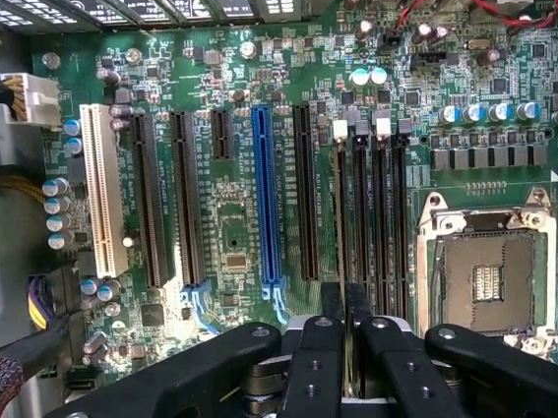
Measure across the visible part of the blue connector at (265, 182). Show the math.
True span ~ 9.3 cm
Edge pixels: (260, 105), (273, 288)
Span in the image = sqrt((273 - 260)**2 + (288 - 105)**2) = 183 px
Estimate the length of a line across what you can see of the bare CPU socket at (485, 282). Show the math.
True span ~ 4.9 cm
Edge pixels: (443, 282), (531, 283)
Span in the image = sqrt((531 - 443)**2 + (283 - 282)**2) = 88 px
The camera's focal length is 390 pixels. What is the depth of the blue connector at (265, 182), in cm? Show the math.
Distance = focal length * true span / span in the image = 390 * 9.3 / 183 = 19.8 cm
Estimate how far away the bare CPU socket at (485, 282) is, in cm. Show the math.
Distance = focal length * true span / span in the image = 390 * 4.9 / 88 = 21.7 cm
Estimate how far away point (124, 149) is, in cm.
20.2
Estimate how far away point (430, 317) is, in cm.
21.0
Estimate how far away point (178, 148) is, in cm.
19.3
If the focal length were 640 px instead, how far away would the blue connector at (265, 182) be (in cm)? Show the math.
Distance = focal length * true span / span in the image = 640 * 9.3 / 183 = 32.5 cm
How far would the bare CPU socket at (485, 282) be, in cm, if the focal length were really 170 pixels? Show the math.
Distance = focal length * true span / span in the image = 170 * 4.9 / 88 = 9.5 cm
